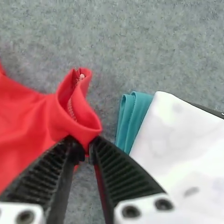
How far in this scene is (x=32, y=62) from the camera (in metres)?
0.21

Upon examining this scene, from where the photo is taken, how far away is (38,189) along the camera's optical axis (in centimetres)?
8.7

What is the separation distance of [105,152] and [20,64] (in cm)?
14.8

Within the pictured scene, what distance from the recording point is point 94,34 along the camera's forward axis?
242mm

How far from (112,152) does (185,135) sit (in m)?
0.11

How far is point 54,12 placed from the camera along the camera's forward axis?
230 mm

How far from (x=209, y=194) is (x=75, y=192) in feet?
0.41

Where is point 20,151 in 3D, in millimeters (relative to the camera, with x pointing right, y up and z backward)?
(-81, -35, -183)

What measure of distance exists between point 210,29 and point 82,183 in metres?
0.26

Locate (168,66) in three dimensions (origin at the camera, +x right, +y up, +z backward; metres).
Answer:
(0.070, 0.056, -0.269)

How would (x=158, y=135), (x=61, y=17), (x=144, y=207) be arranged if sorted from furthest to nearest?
1. (x=61, y=17)
2. (x=158, y=135)
3. (x=144, y=207)

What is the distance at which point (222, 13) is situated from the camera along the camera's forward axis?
0.31 metres

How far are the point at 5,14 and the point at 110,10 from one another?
117mm

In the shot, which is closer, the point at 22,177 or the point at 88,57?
the point at 22,177

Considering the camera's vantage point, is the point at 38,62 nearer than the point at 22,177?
No

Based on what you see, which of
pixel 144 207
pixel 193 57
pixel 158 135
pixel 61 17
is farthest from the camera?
pixel 193 57

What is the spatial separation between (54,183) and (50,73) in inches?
5.98

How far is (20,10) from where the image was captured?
218 mm

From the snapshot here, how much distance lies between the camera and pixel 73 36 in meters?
0.23

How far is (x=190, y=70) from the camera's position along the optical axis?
278 mm

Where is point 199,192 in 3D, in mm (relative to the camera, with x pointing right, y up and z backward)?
(79, -73, -200)

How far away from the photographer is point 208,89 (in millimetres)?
283

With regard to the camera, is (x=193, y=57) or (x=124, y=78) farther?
(x=193, y=57)
